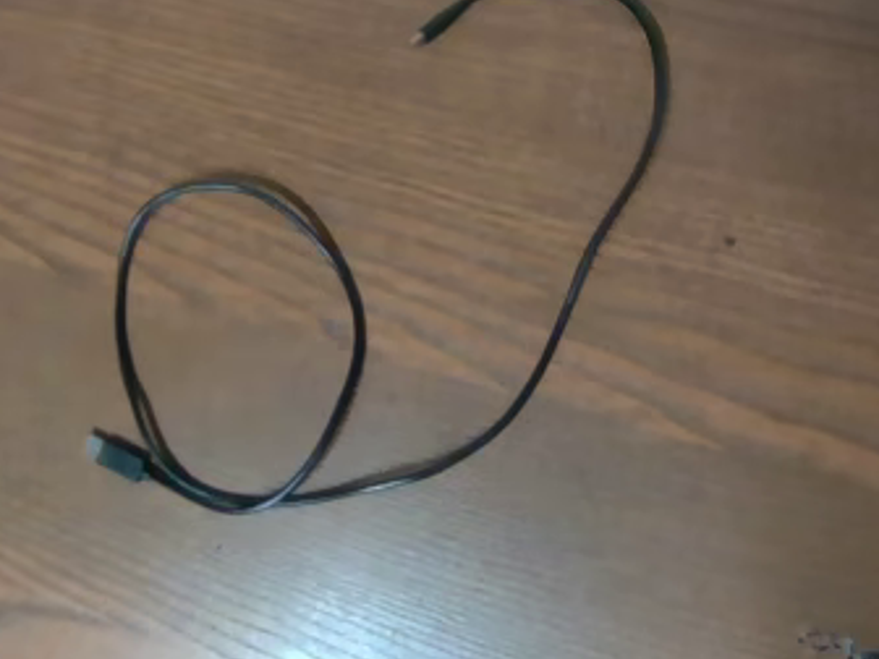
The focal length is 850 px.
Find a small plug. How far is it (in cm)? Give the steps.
Pixel: (119, 456)
Edges: (87, 440), (151, 471)
Apparent size = √((151 − 87)² + (471 − 440)²) = 71 px
Actual size ≈ 4.1 cm
Depth = focal length × actual size ÷ apparent size = 850 × 4.1 ÷ 71 = 49.1 cm
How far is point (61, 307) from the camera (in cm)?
48.0
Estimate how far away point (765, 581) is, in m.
0.394
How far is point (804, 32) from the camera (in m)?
0.395
